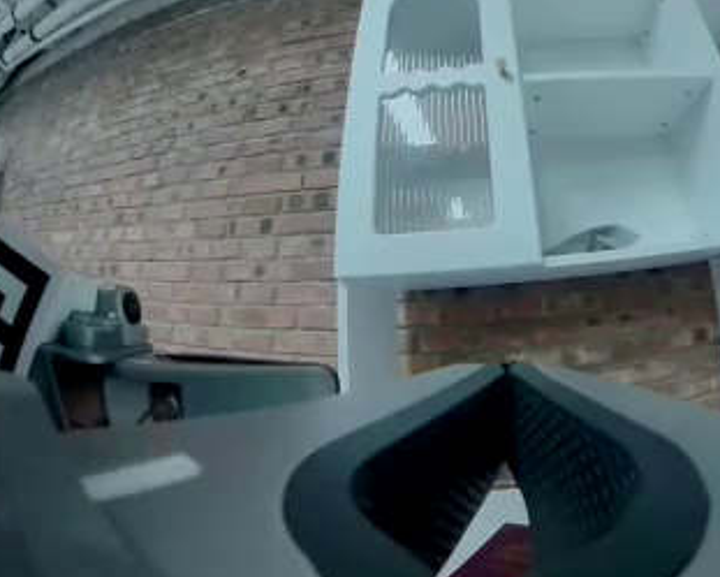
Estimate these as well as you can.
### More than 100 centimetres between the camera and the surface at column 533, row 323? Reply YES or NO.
NO.

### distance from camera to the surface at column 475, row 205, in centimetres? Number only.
47.4

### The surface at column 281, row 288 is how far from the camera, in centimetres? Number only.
96.1

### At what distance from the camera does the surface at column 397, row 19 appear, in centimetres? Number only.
55.7

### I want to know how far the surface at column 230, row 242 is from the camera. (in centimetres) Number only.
104.2

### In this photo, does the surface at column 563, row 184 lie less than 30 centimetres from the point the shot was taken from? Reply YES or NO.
NO.

